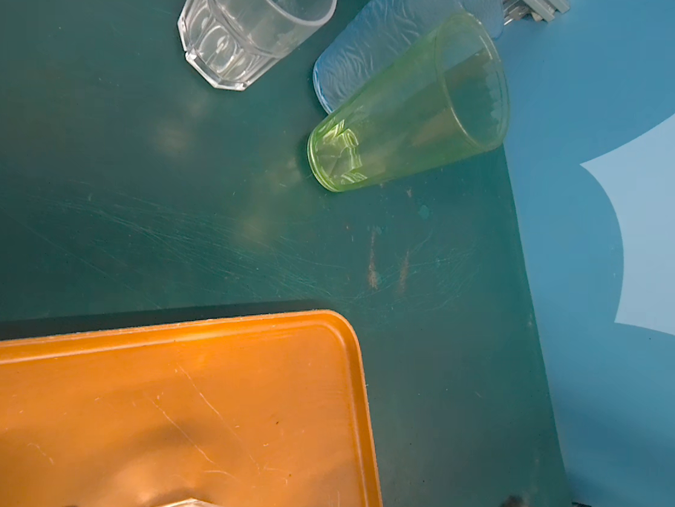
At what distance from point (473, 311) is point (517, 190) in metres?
0.27

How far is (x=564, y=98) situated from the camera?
0.66 m

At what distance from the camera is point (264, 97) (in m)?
0.34

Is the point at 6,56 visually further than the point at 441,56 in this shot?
No

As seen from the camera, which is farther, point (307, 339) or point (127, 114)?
point (307, 339)

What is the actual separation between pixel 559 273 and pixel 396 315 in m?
0.36

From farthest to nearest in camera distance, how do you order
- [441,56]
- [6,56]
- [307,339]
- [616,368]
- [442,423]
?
[616,368] → [442,423] → [307,339] → [441,56] → [6,56]

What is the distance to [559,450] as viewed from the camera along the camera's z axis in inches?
23.30

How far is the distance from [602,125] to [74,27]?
2.139ft

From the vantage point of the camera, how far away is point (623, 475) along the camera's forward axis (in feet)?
1.90

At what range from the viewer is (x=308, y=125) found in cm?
37.1

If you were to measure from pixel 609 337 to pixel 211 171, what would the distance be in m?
0.58

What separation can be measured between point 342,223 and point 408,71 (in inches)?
5.32

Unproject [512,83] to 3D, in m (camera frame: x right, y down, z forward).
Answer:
(0.272, -0.247, 0.710)

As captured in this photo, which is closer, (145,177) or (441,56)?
(145,177)

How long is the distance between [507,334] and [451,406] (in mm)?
158

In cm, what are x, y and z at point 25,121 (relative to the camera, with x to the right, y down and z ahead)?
(-17.4, -6.8, 21.2)

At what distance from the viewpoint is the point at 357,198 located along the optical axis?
0.40 m

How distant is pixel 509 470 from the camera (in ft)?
1.60

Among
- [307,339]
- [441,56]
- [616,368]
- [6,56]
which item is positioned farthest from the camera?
[616,368]

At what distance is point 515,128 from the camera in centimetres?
70.2

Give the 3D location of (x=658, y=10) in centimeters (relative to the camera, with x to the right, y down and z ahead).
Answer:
(39.6, -28.1, 59.2)

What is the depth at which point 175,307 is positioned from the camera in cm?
24.9
